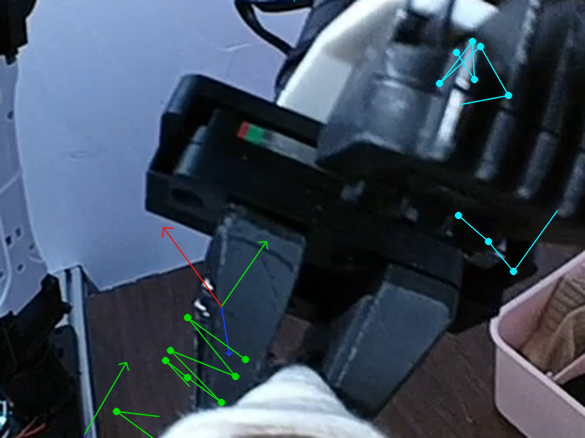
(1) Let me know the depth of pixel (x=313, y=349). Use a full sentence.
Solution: In this image, the depth of pixel (x=313, y=349) is roughly 5.8 inches.
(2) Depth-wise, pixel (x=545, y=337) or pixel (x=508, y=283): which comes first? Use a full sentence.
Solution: Looking at pixel (x=545, y=337) and pixel (x=508, y=283), what sits nearer the lens is pixel (x=508, y=283).
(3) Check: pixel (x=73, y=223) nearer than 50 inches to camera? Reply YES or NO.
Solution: YES
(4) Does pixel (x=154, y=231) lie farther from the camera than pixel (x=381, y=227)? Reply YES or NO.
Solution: YES
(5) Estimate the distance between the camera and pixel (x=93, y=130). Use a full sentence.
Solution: From the look of it, pixel (x=93, y=130) is 24.5 inches from the camera.
